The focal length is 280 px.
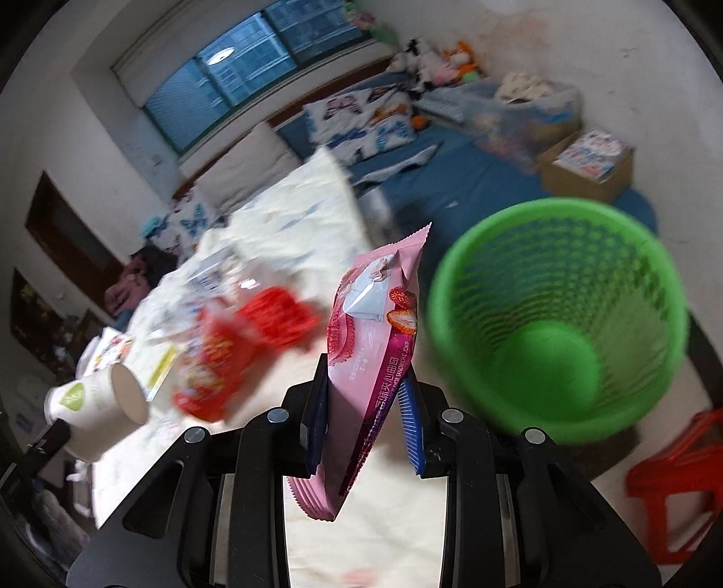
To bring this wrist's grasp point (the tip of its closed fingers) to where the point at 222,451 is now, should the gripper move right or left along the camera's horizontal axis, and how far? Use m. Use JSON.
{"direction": "left", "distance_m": 0.044}

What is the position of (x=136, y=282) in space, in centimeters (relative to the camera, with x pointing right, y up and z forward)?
(-156.0, 6.7, 144.0)

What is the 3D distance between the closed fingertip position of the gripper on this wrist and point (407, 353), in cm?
3.7

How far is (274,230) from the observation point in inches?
18.23

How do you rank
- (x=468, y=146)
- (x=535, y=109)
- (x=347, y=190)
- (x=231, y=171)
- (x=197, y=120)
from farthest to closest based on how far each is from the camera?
1. (x=197, y=120)
2. (x=231, y=171)
3. (x=468, y=146)
4. (x=535, y=109)
5. (x=347, y=190)

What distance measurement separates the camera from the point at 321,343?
25.3 cm

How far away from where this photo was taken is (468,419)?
0.074 metres

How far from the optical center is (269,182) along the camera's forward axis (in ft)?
4.732

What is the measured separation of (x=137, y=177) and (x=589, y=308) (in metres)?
2.422

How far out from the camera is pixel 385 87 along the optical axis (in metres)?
1.258

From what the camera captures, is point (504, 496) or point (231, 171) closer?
point (504, 496)

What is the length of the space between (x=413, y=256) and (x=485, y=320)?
0.293 metres

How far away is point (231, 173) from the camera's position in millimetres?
1401

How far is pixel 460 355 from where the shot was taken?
0.225 metres

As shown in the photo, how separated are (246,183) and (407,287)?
163.2cm

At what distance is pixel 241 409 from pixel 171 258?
185.1 centimetres

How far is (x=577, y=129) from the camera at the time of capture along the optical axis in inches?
22.45

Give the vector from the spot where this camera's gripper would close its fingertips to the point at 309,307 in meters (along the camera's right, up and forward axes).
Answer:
(-0.049, 0.022, 0.116)

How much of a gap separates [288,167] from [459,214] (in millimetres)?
1101

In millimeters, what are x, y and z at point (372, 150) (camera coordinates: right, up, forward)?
(43, 717, 1288)

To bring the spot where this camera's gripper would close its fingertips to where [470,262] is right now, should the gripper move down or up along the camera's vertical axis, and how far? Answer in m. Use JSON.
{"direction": "up", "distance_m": 0.070}

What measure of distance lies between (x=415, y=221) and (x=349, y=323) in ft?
2.488

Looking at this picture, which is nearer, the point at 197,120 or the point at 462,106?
the point at 462,106

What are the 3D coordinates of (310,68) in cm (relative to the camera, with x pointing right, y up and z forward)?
(-43.1, 178.2, 166.7)

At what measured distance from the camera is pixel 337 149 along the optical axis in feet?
4.478

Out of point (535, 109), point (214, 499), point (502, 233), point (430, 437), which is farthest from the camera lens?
point (535, 109)

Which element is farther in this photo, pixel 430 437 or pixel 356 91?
pixel 356 91
